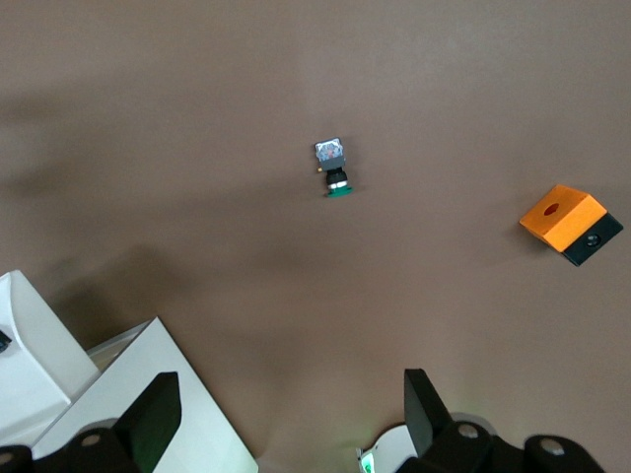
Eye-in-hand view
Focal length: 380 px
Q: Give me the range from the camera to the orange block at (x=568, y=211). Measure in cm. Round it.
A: Its depth is about 47 cm.
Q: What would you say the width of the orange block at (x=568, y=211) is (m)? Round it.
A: Somewhere near 0.07 m.
